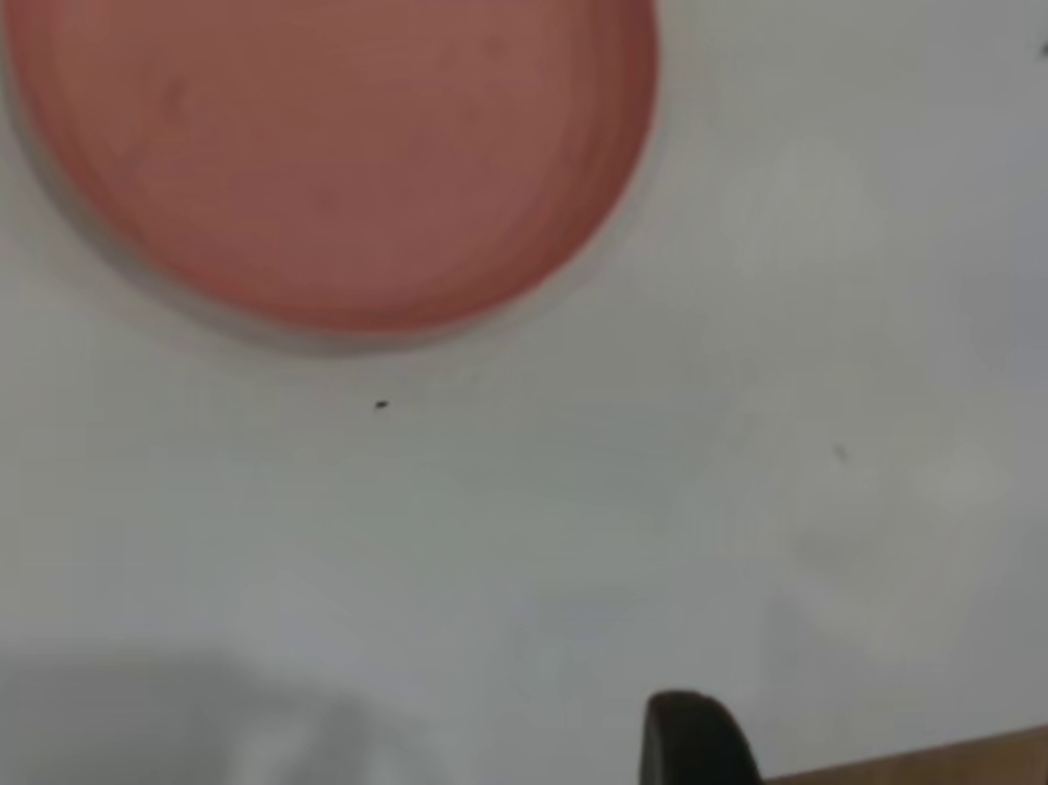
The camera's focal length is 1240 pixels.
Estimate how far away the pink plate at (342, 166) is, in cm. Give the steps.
Actual size ~ 17.0 cm
Opposite edges: (57, 166), (634, 166)
Size in pixels = 634 - 57 = 577 px
Distance from the camera = focal length * actual size / size in pixels = 1240 * 17.0 / 577 = 36.5 cm
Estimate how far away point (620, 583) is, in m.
0.38
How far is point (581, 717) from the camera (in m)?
0.37
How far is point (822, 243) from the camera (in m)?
0.41
